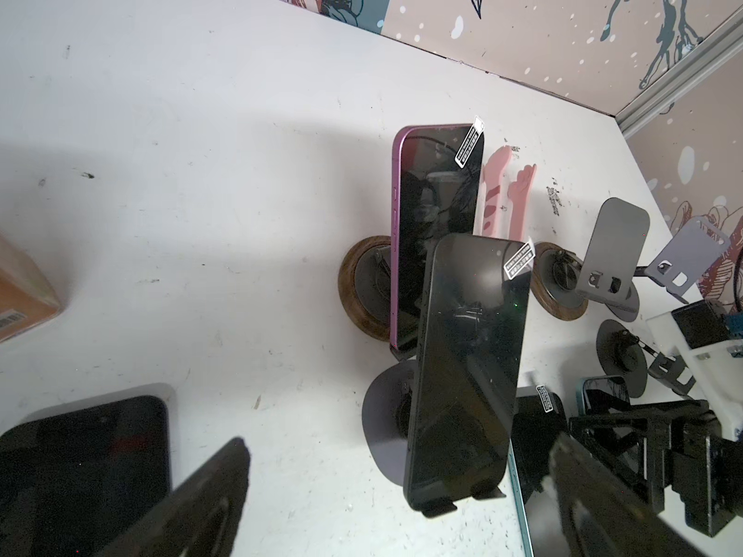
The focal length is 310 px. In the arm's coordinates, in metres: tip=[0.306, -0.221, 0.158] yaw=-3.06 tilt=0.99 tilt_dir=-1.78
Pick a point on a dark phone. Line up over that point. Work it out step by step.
Dark phone: at (79, 469)
Spot straight below the gripper: (308, 445)
Offset right in the picture ≈ -0.117 m
Offset up in the picture ≈ -0.008 m
Picture right, in the arm's axes = (cos(yaw), sin(yaw)) = (cos(-3.06), sin(-3.06)) = (-0.997, -0.082)
Picture up, in the arm's axes = (-sin(yaw), cos(yaw)) = (0.082, -0.997)
Move = offset right · picture right + offset up · picture up = -0.117 · (-0.997, -0.082) + (-0.008) · (0.082, -0.997) = (0.116, 0.018) m
Target = tip + move = (0.306, -0.221) + (0.116, 0.018) = (0.422, -0.203) m
Distance to move = √(0.116² + 0.018²) = 0.117 m
Lined up before the move (within 0.02 m)? 0.117 ≥ 0.02, so no
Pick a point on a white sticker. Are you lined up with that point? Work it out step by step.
White sticker: at (475, 132)
Spot straight below the gripper: (308, 445)
Offset right in the picture ≈ 0.061 m
Offset up in the picture ≈ 0.166 m
Picture right, in the arm's axes = (cos(yaw), sin(yaw)) = (cos(-3.06), sin(-3.06)) = (-0.997, -0.082)
Picture up, in the arm's axes = (-sin(yaw), cos(yaw)) = (0.082, -0.997)
Move = offset right · picture right + offset up · picture up = 0.061 · (-0.997, -0.082) + 0.166 · (0.082, -0.997) = (-0.047, -0.171) m
Target = tip + move = (0.306, -0.221) + (-0.047, -0.171) = (0.259, -0.392) m
Distance to move = √((-0.047)² + (-0.171)²) = 0.177 m
Lined up (within 0.02 m)? 0.177 ≥ 0.02, so no
